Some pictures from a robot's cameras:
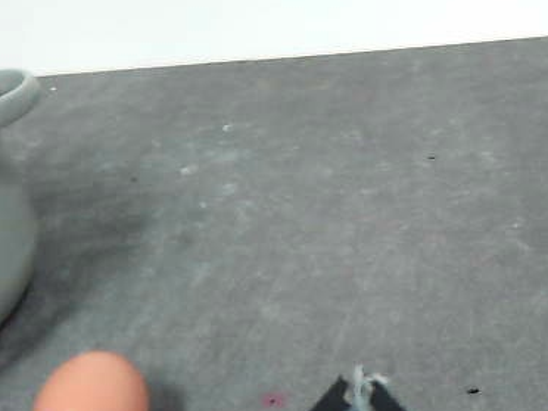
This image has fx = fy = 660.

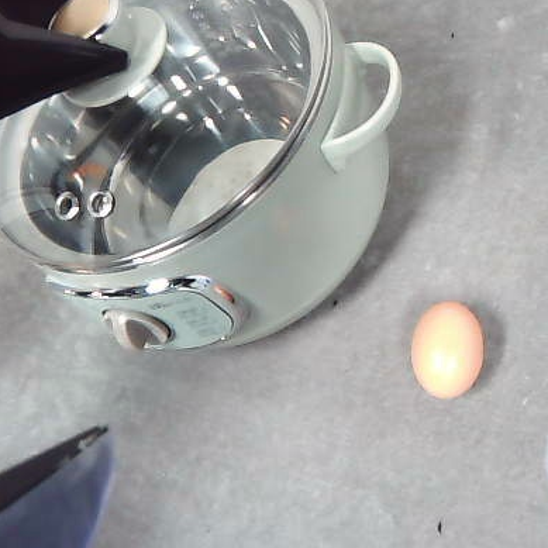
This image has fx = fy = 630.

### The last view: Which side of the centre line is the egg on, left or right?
Right

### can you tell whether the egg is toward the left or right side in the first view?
Left

